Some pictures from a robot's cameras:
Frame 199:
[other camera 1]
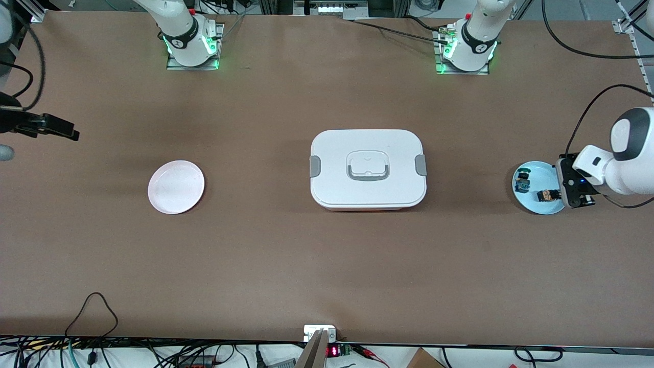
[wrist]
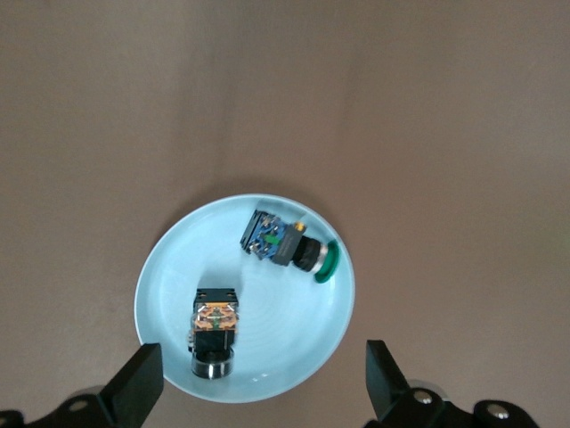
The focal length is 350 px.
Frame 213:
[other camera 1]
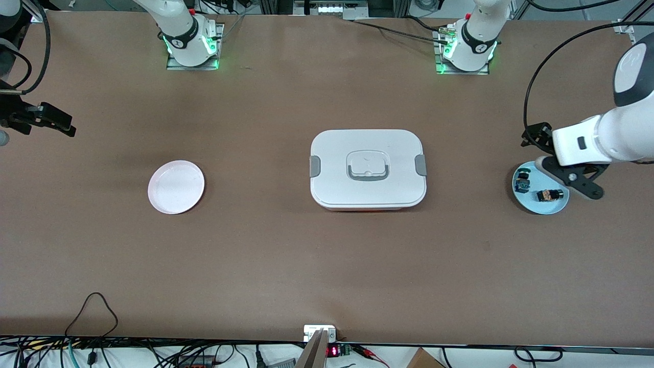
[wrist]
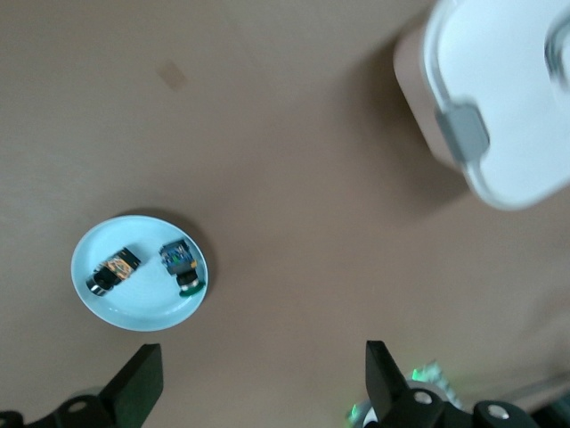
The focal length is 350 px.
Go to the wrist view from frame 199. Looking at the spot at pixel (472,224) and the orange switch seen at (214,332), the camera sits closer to the orange switch seen at (214,332).
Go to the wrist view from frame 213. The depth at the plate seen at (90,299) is 50.6 centimeters.
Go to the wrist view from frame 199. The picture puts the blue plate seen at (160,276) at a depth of 28.3 centimeters.
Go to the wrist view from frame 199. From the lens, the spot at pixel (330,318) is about 32.7 centimeters away.
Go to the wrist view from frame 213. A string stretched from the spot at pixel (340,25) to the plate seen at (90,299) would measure 51.4 centimeters.
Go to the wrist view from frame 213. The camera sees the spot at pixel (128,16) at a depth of 40.1 centimeters.
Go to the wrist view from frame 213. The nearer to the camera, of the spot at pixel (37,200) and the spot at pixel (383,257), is the spot at pixel (37,200).
